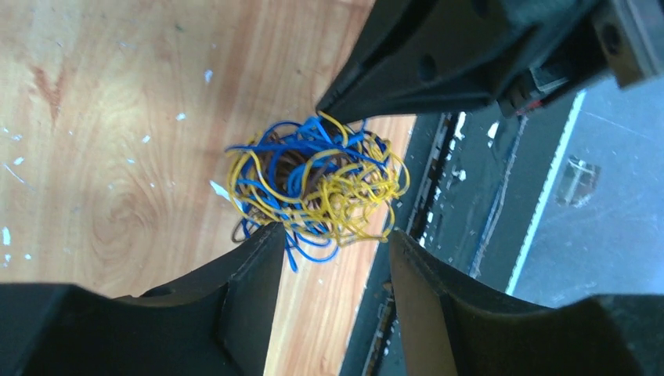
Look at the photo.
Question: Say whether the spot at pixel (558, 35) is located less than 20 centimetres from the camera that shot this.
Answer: yes

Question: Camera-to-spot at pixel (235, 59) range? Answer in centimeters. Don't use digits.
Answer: eighteen centimetres

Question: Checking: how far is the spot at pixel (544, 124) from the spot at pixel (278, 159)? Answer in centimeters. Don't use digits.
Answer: twenty-five centimetres

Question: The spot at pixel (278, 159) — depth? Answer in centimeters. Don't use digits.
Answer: sixteen centimetres

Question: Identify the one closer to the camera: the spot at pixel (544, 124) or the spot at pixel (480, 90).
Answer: the spot at pixel (480, 90)

